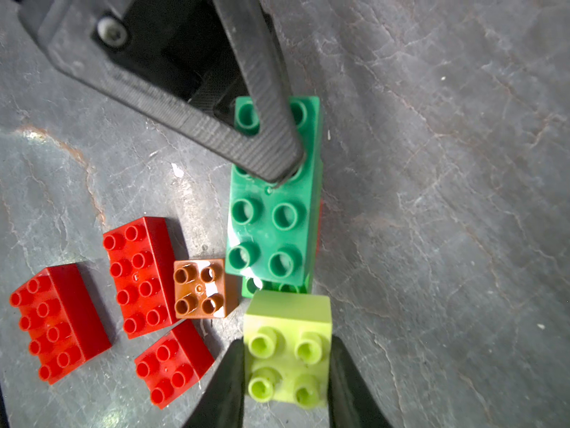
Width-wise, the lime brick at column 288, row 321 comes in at 29 mm.
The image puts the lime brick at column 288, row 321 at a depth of 83 mm.
